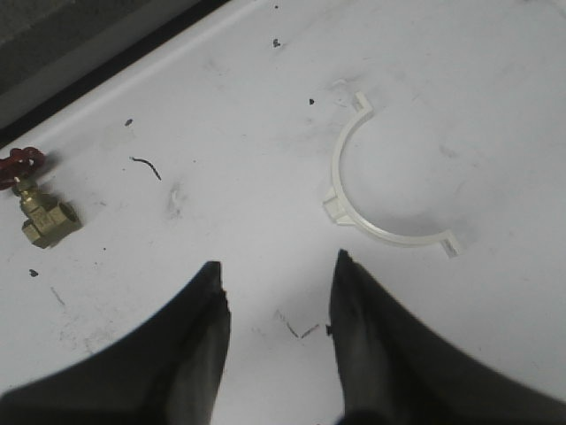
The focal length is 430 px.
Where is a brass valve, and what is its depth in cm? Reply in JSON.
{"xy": [54, 219], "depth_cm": 34.1}
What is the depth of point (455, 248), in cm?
32.9
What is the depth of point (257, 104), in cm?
37.3
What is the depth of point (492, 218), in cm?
33.4
